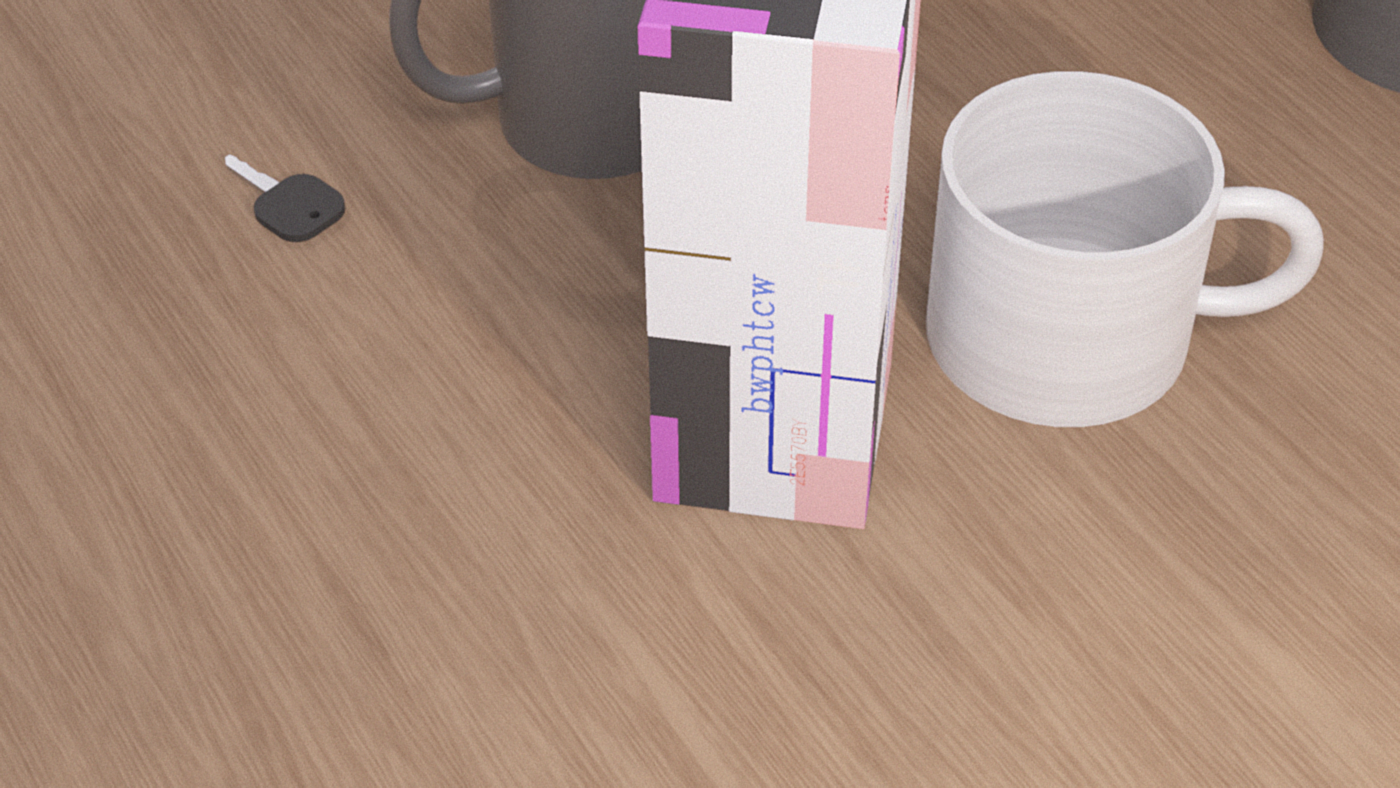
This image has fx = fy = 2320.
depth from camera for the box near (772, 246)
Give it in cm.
64.6 cm

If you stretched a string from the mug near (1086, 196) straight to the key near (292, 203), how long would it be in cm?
28.0 cm

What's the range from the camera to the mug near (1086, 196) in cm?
79.6 cm

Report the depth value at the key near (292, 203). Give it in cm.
82.7 cm

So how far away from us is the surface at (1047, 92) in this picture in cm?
76.3 cm

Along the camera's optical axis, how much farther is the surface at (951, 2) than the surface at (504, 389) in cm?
13.7 cm

